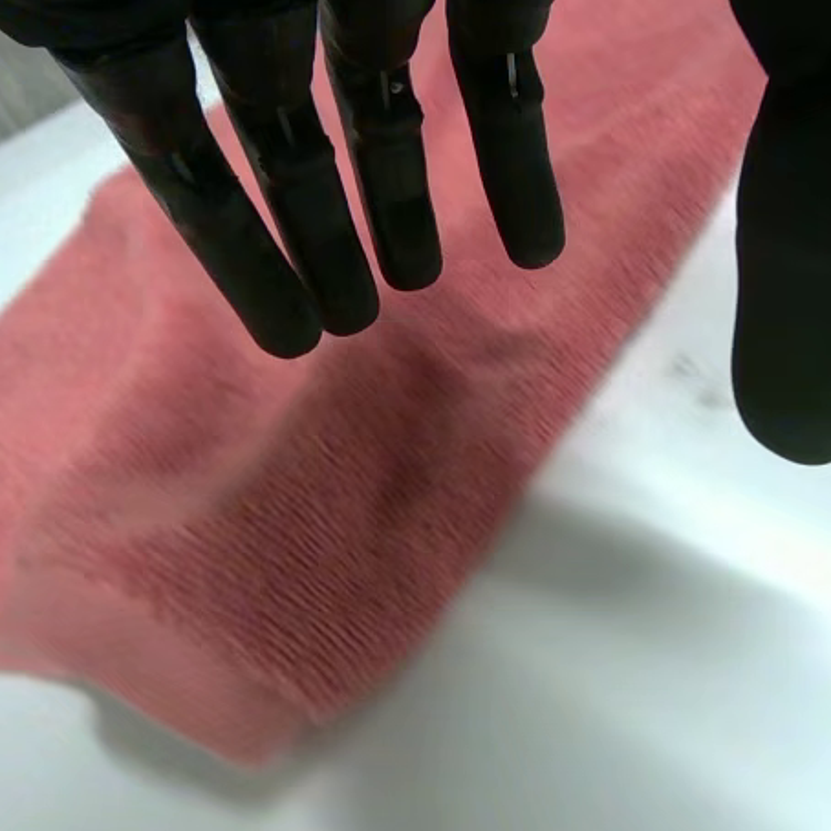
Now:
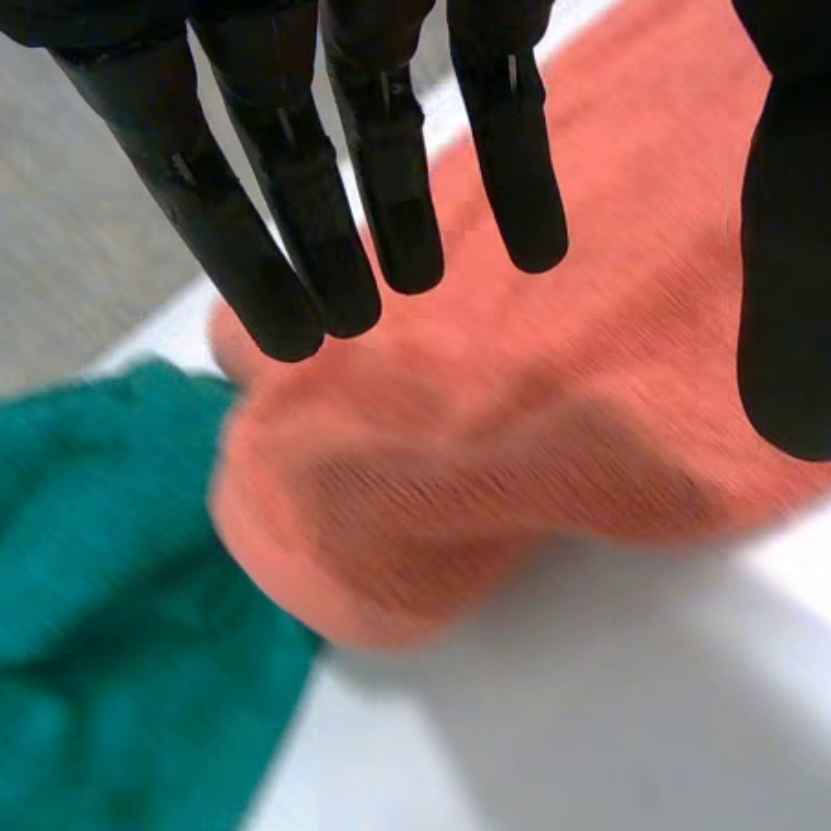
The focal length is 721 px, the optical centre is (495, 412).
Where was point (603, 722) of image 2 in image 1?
out of view
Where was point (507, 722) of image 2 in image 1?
out of view
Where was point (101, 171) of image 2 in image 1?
out of view
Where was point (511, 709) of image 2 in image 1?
out of view
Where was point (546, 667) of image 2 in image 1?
out of view
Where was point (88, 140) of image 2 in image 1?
out of view
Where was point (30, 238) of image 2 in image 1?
out of view
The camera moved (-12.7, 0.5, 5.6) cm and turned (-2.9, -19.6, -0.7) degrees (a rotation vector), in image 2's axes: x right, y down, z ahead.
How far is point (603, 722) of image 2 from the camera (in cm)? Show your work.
In image 1: out of view, so can't triangulate
Estimated depth ≈ 16.8 cm
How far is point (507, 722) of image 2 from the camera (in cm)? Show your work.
In image 1: out of view, so can't triangulate
Estimated depth ≈ 18.1 cm
